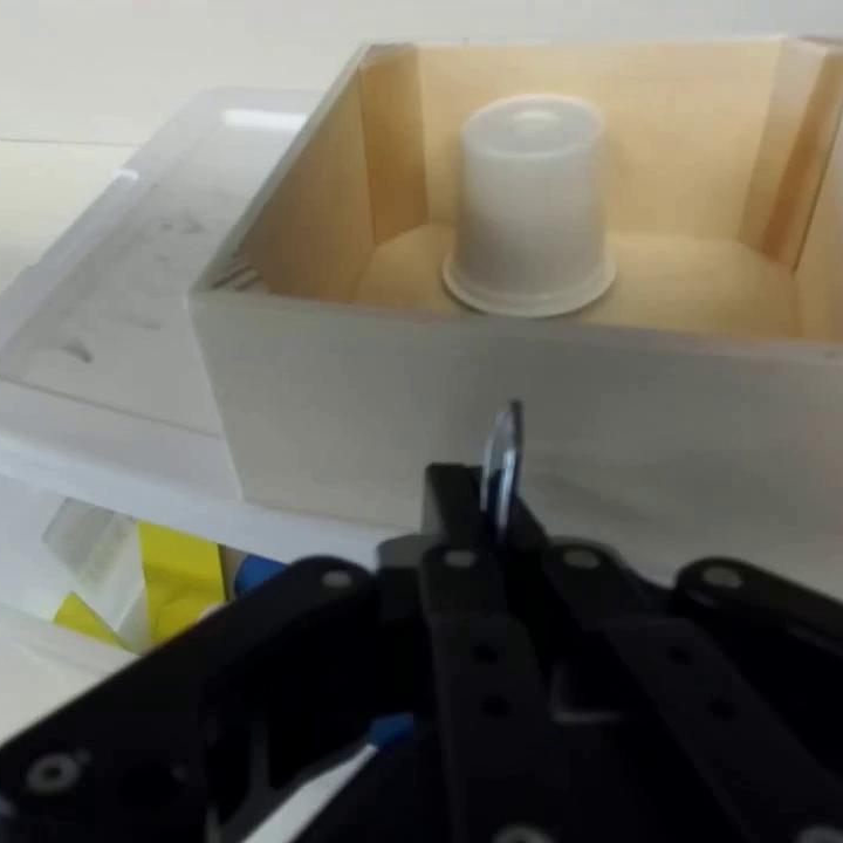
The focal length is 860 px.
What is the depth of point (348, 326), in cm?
16.5
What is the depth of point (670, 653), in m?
0.097
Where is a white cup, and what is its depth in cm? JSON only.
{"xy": [527, 267], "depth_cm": 24.5}
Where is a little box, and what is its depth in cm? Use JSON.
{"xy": [730, 393], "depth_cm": 15.1}
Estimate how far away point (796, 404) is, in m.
0.147
